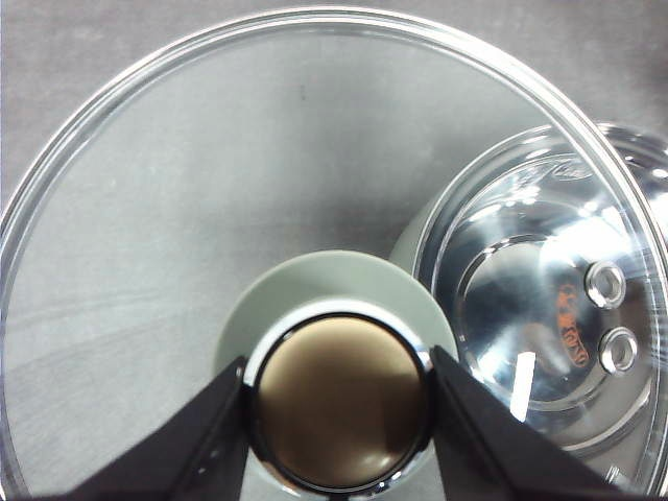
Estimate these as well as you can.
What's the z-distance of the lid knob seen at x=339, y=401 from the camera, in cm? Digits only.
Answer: 8.7
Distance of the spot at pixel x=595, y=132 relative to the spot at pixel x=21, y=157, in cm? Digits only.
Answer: 47.6
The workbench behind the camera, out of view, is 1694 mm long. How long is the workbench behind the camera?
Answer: The workbench is 1694 mm long.
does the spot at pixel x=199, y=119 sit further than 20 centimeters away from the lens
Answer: Yes.
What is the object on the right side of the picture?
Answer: It is a shiny metal pot or bowl with two rivets and some orange markings inside.
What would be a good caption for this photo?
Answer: A gripper reaching for the knob of a see-through lid.
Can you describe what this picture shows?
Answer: A gripper with dark fingers is at a round knob on a clear glass lid, with a shiny metal vessel beneath the lid on the right and a grey surface below.
